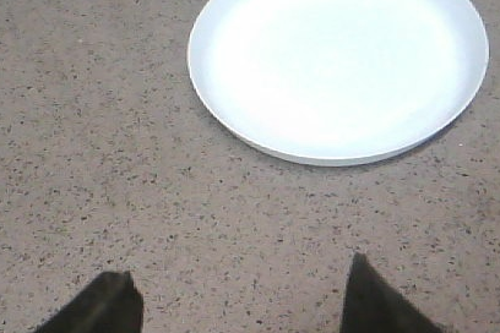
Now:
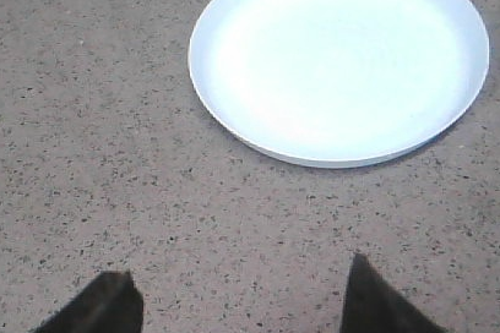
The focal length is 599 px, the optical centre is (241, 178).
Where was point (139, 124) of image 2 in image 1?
[138, 122]
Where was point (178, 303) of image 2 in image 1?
[178, 300]
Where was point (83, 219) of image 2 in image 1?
[83, 218]
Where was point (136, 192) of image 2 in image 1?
[136, 191]
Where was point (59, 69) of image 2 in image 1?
[58, 67]
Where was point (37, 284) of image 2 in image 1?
[37, 282]
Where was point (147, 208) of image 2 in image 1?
[147, 206]
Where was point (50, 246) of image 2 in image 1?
[50, 244]
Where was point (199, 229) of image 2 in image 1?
[198, 227]
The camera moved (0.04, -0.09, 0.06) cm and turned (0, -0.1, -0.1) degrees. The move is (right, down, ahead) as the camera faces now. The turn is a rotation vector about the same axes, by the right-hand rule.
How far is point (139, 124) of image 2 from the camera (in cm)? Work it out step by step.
In image 1: (138, 122)
Lens distortion: small
Corrected for the turn = (138, 122) rotated by (0, 0.1, 0.1) degrees = (139, 122)
Disparity in y = 122 - 124 = -2 px, too small to triangulate
Estimated depth: about 38.2 cm
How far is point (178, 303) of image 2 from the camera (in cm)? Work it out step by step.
In image 1: (178, 300)
Lens distortion: small
Corrected for the turn = (178, 300) rotated by (0, 0.1, 0.1) degrees = (179, 300)
Disparity in y = 300 - 303 = -3 px, too small to triangulate
Estimated depth: about 31.0 cm
